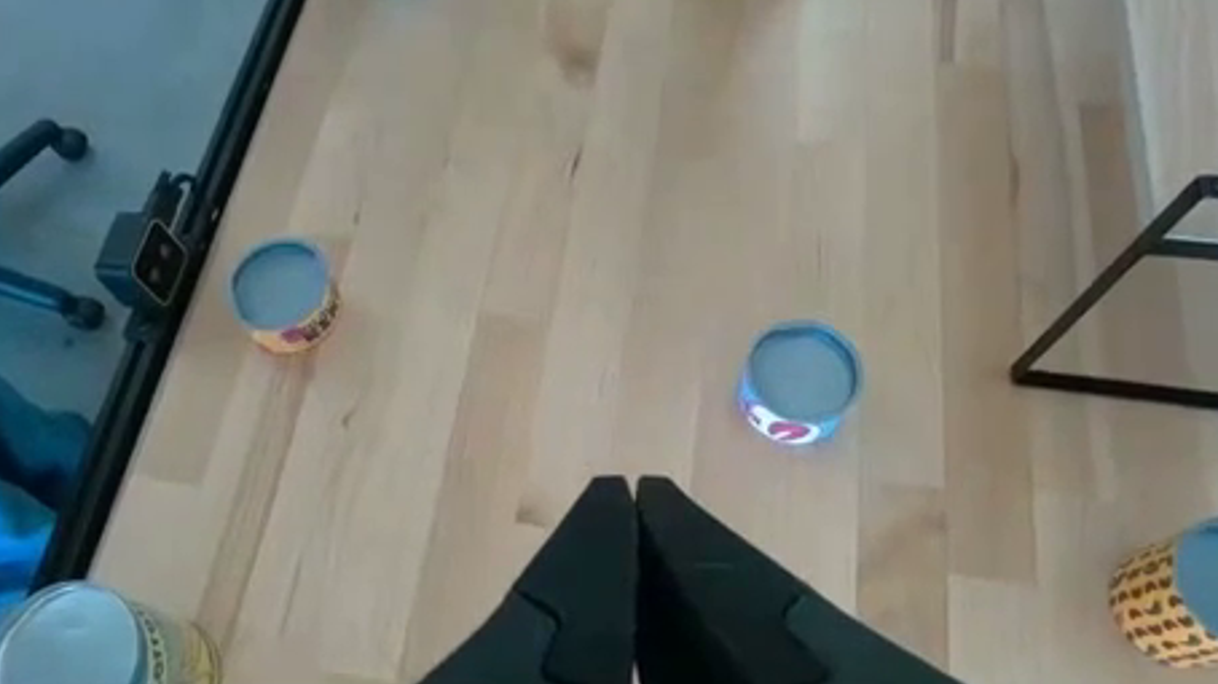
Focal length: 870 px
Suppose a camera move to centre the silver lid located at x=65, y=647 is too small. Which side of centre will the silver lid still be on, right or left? left
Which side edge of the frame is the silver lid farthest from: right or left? right
